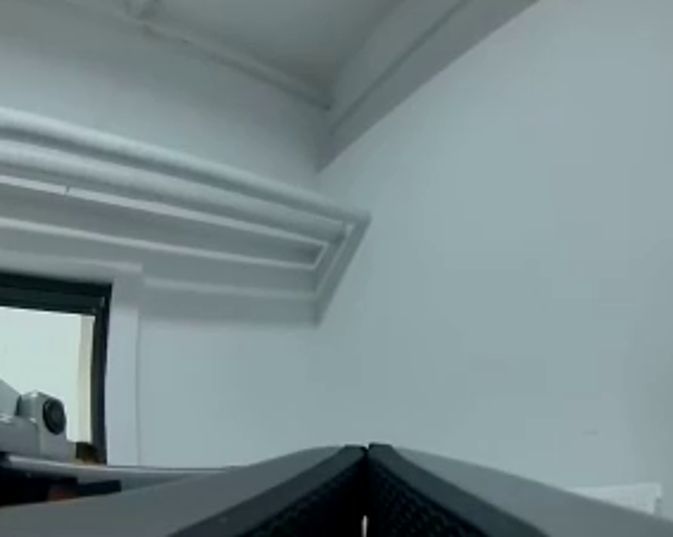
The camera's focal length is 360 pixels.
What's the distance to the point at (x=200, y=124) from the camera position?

1.87 m

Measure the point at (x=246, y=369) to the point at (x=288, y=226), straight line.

0.71 m

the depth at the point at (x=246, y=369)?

1.68 m

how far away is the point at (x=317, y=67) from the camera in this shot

2.32 m

